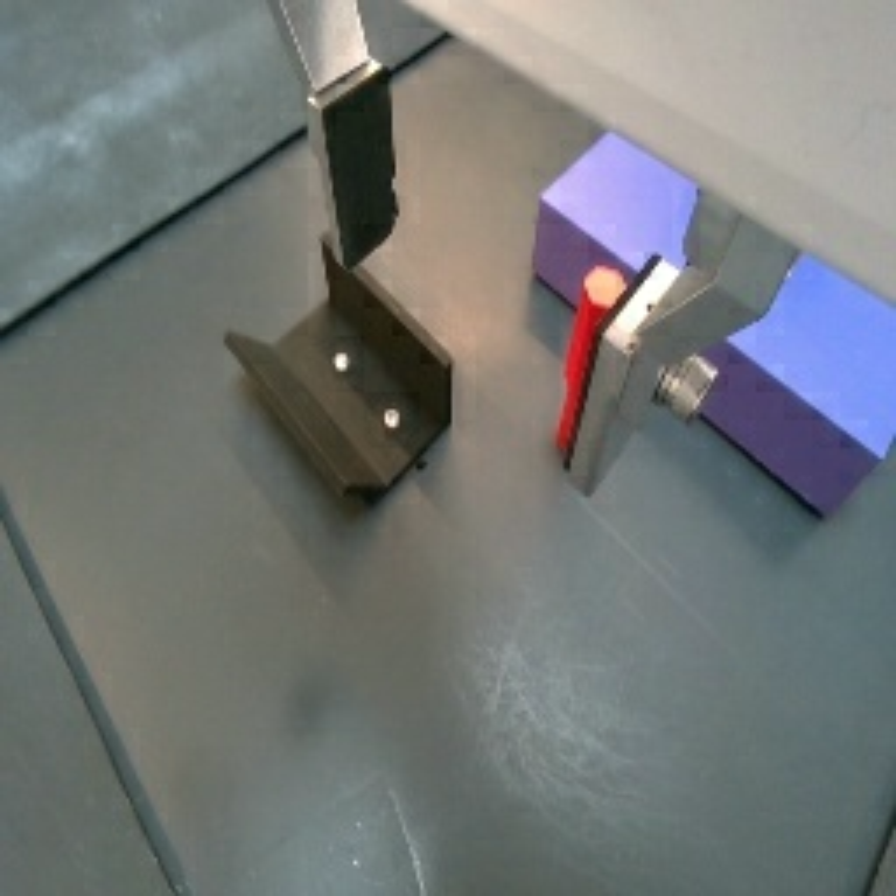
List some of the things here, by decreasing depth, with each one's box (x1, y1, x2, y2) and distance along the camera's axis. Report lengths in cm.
- black metal bracket: [224, 242, 452, 497], 36.3 cm
- purple rectangular block: [536, 136, 896, 514], 29.7 cm

